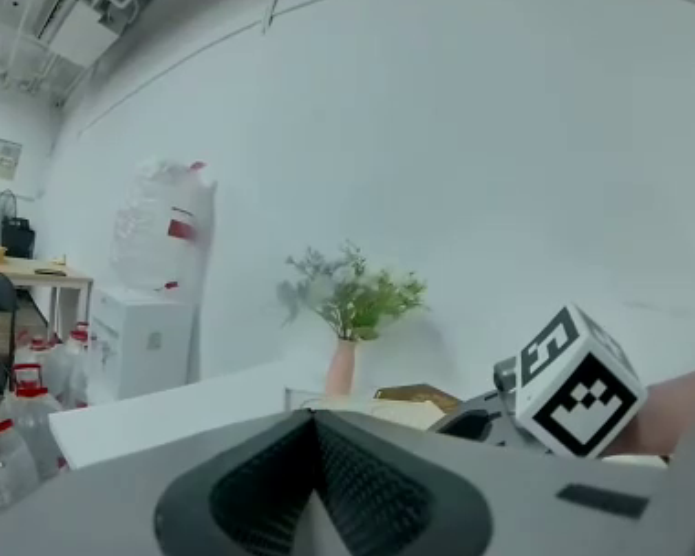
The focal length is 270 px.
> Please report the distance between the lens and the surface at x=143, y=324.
approximately 0.742m
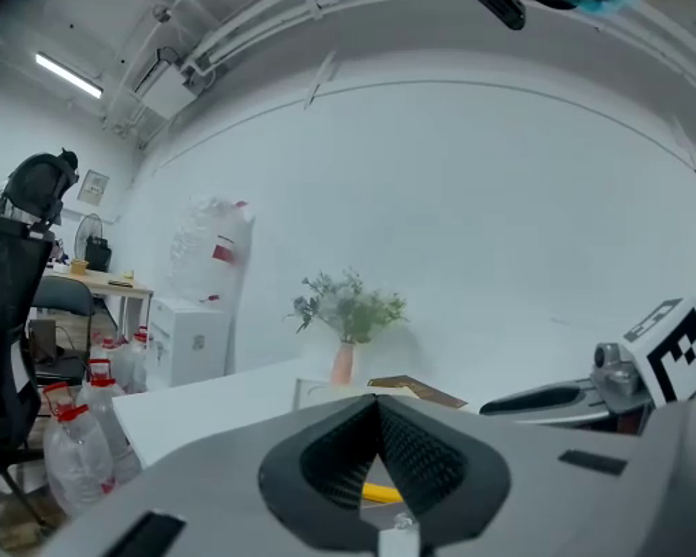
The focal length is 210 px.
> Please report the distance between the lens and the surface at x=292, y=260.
approximately 0.865m
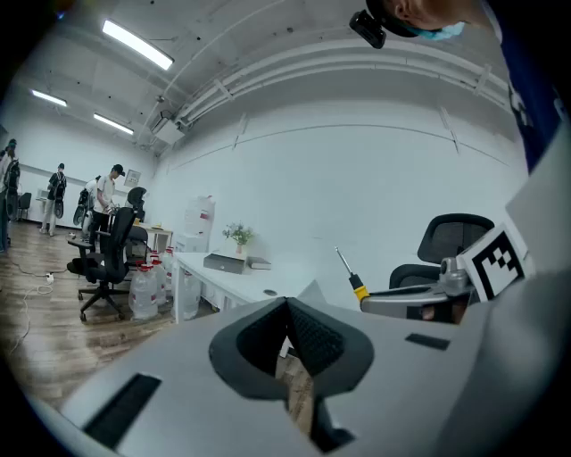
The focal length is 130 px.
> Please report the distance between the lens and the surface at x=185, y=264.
approximately 0.740m
